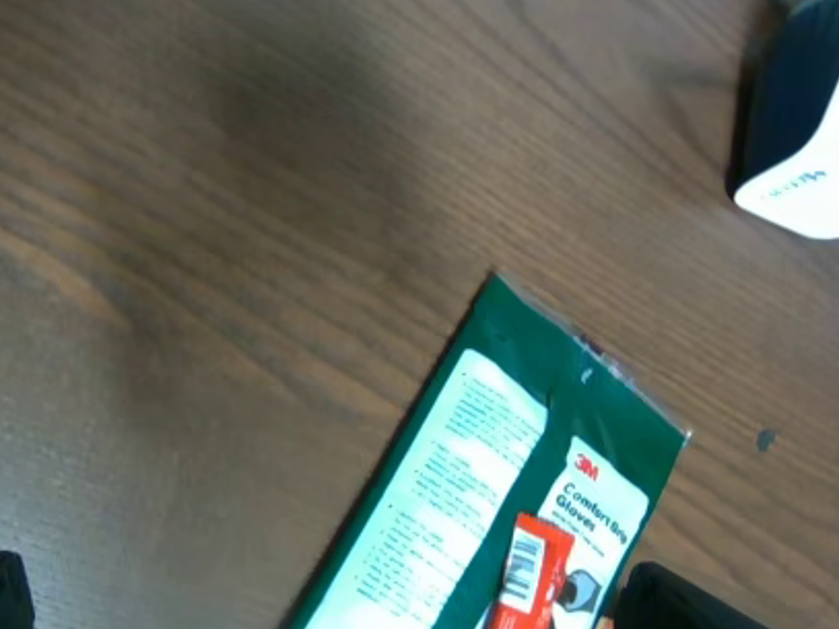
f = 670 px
tool tip to the orange-edged packet seen at (541, 543), distance please
A: 11 cm
B: 23 cm
C: 51 cm
D: 5 cm
B
How far off is the green packet seen at (532, 436) from the hand's fingertips?
A: 47 cm
B: 24 cm
B
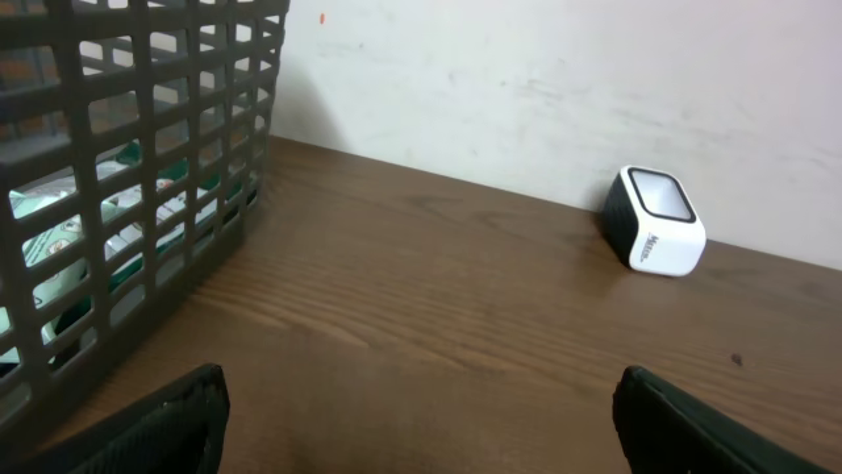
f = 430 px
tool tip to the grey basket seen at (145, 73), distance please
A: 20 cm
B: 33 cm
A
